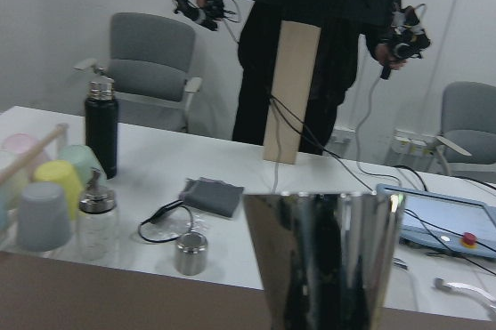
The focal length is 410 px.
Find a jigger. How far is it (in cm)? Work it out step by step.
Position in the image: (323, 245)
Edges: (257, 261), (391, 261)
Apparent span = 391 − 257 = 134 px
Actual span ≈ 6.3 cm
Distance = focal length × actual span ÷ apparent span = 410 × 6.3 ÷ 134 = 19.3 cm
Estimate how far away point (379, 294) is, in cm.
18.9
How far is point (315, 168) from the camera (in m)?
1.188
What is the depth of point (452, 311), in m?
0.757
